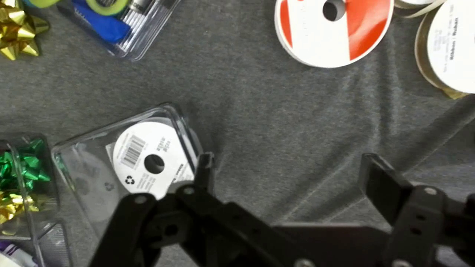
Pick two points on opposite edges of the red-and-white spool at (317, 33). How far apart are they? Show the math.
True span: about 9.7 cm
Edge pixels: (277, 33), (385, 33)
Span in the image = 385 - 277 = 108 px
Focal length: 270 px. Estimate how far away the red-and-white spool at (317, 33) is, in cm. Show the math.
Depth = focal length * true span / span in the image = 270 * 9.7 / 108 = 24.2 cm
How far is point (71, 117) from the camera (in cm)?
30.8
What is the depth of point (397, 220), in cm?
9.0
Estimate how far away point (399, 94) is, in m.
0.284
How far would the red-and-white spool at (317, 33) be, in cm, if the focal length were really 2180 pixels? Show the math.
Depth = focal length * true span / span in the image = 2180 * 9.7 / 108 = 195.8 cm
